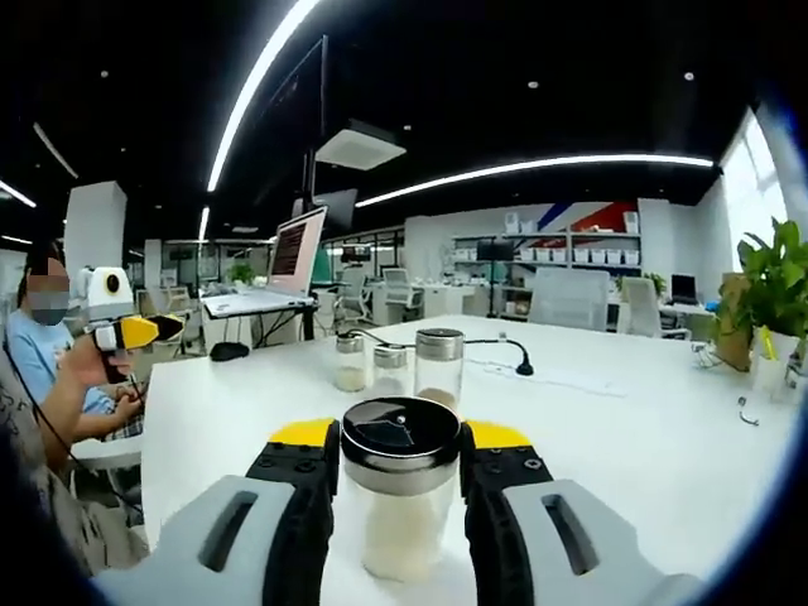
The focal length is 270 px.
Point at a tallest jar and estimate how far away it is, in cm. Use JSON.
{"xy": [438, 346], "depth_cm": 27.6}
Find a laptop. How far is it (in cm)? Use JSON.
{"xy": [287, 284], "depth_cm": 72.9}
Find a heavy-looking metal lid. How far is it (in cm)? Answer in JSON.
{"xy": [399, 442], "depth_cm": 10.1}
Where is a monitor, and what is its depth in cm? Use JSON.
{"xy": [298, 234], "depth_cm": 73.5}
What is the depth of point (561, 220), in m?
4.356
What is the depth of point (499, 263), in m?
3.881
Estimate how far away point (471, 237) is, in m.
5.164
